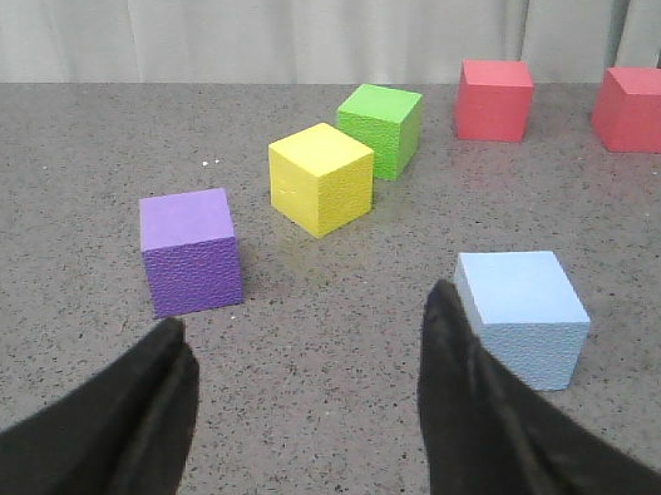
> Is the gap between the camera and point x=405, y=199 smaller than 29 cm?
No.
> Is the gap between the camera and point x=105, y=109 smaller than 130 cm?
Yes.
> Is the gap between the camera and point x=306, y=402 smaller than 54 cm?
Yes.
